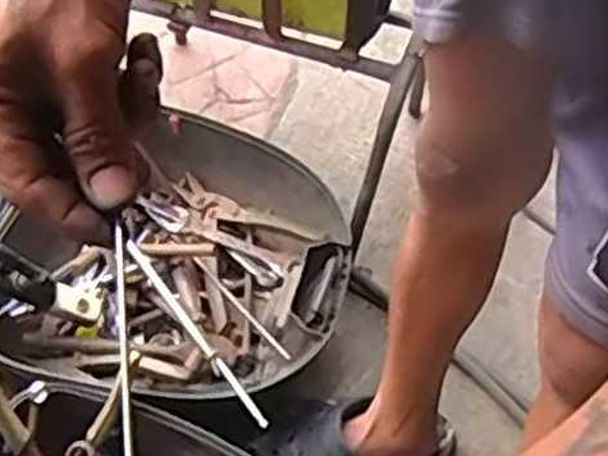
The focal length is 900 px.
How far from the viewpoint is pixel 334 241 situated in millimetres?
1082

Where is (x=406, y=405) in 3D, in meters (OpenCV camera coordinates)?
(0.103, 0.179, 0.936)

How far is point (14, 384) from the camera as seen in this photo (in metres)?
0.911

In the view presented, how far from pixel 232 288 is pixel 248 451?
8.79 inches

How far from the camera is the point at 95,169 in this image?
0.342 meters

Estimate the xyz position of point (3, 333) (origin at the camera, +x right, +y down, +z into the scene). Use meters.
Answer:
(-0.351, 0.121, 1.043)

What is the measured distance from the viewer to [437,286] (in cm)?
84.2

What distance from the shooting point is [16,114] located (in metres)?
0.331

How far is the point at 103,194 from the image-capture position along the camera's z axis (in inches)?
13.48

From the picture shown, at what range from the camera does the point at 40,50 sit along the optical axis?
1.065 ft

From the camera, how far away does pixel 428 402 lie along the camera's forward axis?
96.6 centimetres

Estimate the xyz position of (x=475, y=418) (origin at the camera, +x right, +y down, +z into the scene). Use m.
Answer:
(0.204, 0.226, 1.104)

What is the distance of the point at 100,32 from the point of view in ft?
1.066
